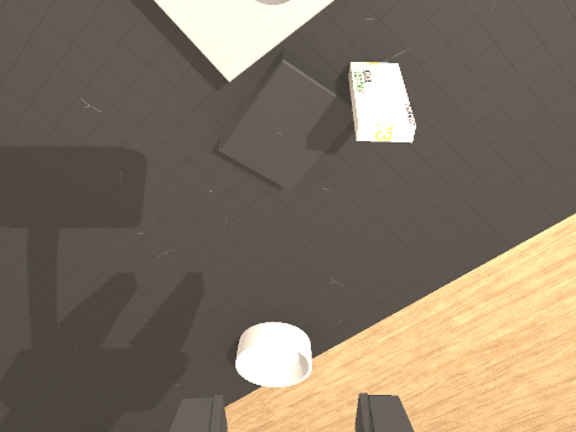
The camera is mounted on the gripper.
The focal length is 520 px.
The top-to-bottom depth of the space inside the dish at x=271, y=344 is 0.015 m.
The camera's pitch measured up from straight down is 40°.
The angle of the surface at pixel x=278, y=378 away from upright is 3°.
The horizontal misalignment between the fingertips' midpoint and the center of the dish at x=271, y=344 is 0.201 m.
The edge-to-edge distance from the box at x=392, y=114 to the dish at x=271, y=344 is 0.180 m.
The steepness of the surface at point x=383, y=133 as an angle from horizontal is 2°.
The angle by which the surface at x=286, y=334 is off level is 86°.
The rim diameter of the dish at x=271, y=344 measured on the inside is 0.049 m.
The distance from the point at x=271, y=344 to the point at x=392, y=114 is 0.194 m.
